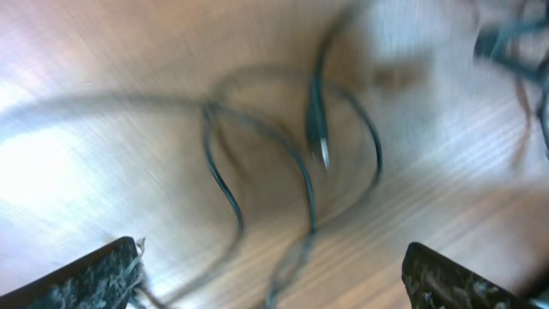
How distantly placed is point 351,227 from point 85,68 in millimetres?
198

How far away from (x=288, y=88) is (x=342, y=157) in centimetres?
6.2

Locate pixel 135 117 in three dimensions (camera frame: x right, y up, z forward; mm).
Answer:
(-78, 21, 155)

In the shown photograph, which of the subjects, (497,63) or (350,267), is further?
(350,267)

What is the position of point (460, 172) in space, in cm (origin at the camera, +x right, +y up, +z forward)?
(15.6, -1.4, 23.3)

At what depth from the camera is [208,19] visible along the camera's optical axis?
0.155 m

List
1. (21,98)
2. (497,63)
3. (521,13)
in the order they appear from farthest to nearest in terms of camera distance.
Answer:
1. (521,13)
2. (497,63)
3. (21,98)

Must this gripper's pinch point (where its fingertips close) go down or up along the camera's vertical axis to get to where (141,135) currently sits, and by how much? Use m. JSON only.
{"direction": "up", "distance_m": 0.045}

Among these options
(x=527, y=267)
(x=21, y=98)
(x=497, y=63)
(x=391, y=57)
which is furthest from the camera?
(x=527, y=267)

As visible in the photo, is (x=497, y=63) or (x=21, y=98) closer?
(x=21, y=98)

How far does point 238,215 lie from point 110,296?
0.342ft

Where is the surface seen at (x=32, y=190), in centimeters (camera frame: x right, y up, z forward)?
(-13.0, -1.9, 14.7)

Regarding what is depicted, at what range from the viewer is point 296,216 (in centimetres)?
19.6

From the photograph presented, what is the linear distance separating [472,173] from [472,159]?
13 millimetres

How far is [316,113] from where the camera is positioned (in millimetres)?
185

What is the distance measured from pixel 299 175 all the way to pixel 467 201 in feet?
0.533

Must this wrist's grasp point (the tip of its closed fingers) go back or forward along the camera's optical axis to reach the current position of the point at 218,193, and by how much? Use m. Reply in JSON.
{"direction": "forward", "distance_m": 0.082}

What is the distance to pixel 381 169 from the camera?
0.209 m

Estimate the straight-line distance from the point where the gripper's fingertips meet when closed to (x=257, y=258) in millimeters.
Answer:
107

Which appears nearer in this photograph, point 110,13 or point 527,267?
point 110,13

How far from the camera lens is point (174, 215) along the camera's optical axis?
0.563 feet

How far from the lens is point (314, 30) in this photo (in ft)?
0.569

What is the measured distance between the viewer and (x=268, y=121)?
0.177 metres

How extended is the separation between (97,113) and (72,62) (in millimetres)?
28

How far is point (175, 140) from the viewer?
16.3 cm

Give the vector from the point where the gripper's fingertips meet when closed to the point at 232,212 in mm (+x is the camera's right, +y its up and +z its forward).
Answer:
(-27, -4, 87)

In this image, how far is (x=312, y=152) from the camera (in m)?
0.190
